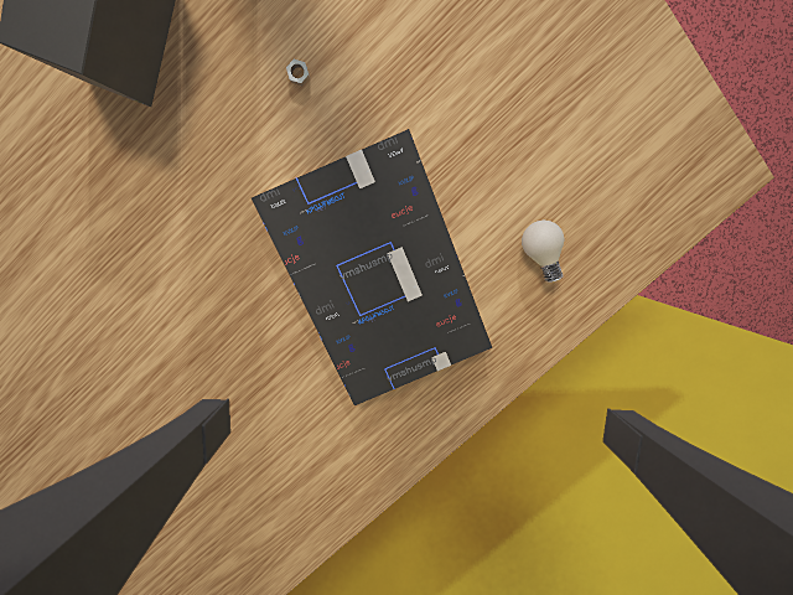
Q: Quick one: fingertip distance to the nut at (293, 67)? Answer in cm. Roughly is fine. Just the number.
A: 32
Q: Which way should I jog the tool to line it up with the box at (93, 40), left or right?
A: left
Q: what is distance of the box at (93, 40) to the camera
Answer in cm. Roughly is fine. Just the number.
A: 24
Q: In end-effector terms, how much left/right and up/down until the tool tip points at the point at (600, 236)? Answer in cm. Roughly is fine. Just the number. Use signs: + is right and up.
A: (+20, +4)
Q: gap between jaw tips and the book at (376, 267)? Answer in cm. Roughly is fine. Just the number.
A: 25
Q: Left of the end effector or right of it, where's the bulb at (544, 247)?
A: right
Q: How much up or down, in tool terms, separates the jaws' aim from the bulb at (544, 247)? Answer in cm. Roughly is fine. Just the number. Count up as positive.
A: +3
